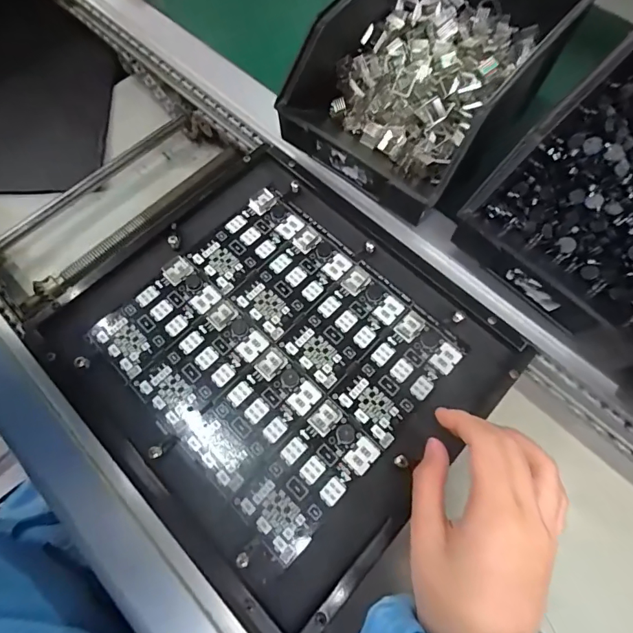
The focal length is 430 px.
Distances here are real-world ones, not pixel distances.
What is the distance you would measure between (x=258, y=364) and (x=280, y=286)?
6.9 cm

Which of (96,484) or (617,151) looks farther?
(617,151)

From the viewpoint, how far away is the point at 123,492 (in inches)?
11.34

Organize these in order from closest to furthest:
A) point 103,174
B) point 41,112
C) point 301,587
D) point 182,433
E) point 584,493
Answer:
point 301,587
point 182,433
point 584,493
point 103,174
point 41,112

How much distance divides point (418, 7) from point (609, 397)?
0.36 metres

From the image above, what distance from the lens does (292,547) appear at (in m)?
0.29

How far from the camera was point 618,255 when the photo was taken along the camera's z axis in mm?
341

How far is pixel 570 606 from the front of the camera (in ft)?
1.34

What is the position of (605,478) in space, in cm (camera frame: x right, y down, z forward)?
(26.5, 14.9, 42.8)

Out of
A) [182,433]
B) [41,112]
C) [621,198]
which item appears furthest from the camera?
[41,112]

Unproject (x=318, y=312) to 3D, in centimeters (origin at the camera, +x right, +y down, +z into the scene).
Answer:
(0.0, -0.4, 35.0)

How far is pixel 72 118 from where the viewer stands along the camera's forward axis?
0.69 m

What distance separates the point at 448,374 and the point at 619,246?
0.538 ft

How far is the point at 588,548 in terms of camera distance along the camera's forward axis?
0.42m

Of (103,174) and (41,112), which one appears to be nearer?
(103,174)

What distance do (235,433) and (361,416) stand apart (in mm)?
93

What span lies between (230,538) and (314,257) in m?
0.22

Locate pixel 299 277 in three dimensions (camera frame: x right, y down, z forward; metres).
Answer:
(-0.015, -0.033, 0.361)

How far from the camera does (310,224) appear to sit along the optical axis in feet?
1.25

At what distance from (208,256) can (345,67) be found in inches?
8.07

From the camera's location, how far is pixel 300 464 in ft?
1.01

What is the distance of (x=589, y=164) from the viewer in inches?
13.37

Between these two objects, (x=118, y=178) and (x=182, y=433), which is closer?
(x=182, y=433)
